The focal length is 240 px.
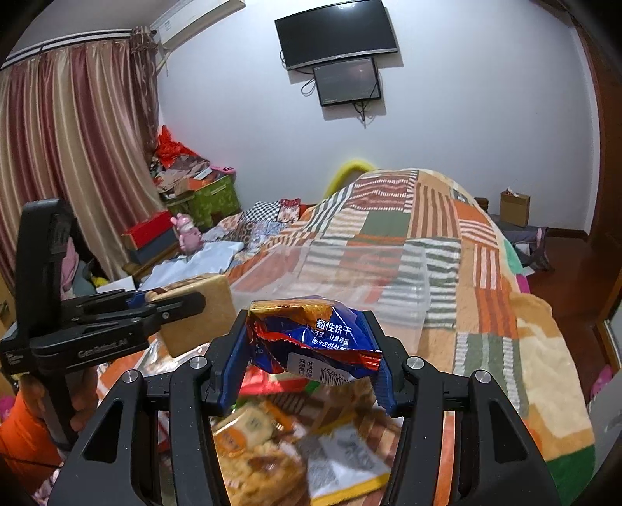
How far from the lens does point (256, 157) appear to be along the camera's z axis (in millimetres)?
1722

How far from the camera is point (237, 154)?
175.8 centimetres

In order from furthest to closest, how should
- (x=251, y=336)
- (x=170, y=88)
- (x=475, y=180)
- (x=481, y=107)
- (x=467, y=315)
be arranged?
(x=170, y=88)
(x=475, y=180)
(x=481, y=107)
(x=467, y=315)
(x=251, y=336)

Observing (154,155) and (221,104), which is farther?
(154,155)

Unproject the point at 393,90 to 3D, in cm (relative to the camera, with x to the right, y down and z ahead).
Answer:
(55.5, -103.7, 114.4)

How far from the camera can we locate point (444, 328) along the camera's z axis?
0.265m

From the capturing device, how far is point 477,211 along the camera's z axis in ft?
1.803

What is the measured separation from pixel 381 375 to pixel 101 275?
1.673 m

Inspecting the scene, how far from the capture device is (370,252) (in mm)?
383

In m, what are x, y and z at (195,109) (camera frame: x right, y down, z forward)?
(-0.929, -1.271, 1.614)

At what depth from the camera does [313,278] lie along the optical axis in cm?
45.1

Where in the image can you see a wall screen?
(338, 35)

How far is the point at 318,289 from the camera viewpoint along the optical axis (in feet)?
1.381

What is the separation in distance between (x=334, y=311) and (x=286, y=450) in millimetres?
147

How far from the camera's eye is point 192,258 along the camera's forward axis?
96.1 cm

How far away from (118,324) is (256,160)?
184.1cm

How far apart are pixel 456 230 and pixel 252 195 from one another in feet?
5.629

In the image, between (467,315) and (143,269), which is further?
(143,269)
